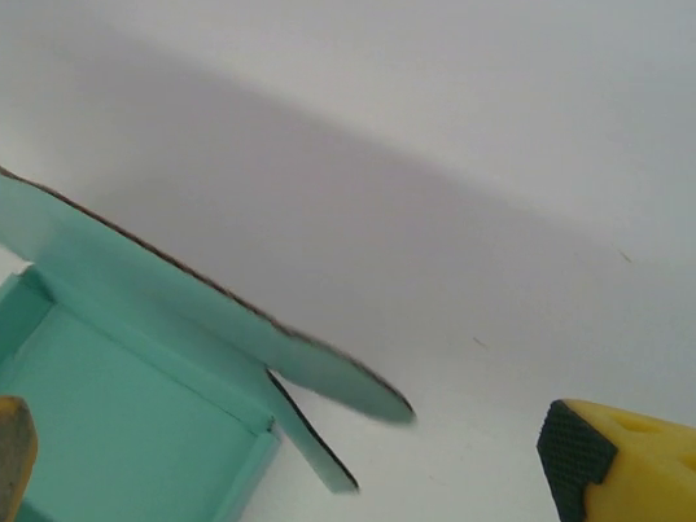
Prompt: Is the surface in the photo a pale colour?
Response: Yes, the surface is pale.

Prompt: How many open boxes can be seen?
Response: There is one open box.

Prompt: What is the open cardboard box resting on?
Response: A whitish surface.

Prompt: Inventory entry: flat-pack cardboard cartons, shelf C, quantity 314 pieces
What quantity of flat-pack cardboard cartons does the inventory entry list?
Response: The entry lists 314 pieces.

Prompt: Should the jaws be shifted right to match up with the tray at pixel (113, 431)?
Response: no

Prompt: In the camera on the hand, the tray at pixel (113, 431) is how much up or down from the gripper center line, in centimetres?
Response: down by 13.0 cm

